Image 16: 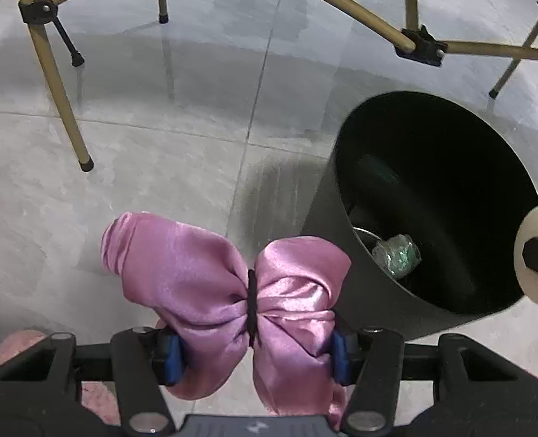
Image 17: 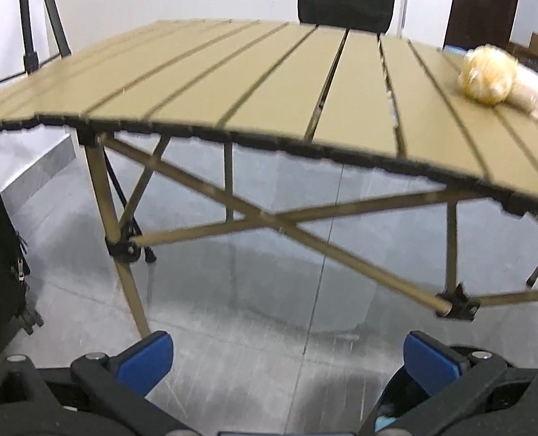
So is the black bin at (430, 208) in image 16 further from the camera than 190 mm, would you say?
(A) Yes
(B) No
A
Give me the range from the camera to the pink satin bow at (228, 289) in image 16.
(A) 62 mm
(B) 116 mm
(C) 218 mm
B
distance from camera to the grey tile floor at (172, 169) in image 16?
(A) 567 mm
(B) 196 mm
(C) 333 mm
A
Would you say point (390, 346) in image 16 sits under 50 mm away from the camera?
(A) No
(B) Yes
A
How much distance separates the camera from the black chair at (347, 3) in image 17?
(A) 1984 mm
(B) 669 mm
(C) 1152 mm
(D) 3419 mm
C
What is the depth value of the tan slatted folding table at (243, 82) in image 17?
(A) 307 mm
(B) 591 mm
A
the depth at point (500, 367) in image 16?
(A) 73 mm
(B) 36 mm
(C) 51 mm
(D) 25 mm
A
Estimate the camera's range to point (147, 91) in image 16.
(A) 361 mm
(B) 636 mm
B
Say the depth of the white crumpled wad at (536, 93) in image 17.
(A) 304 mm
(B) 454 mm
A
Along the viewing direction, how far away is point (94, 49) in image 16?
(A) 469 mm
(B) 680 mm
B
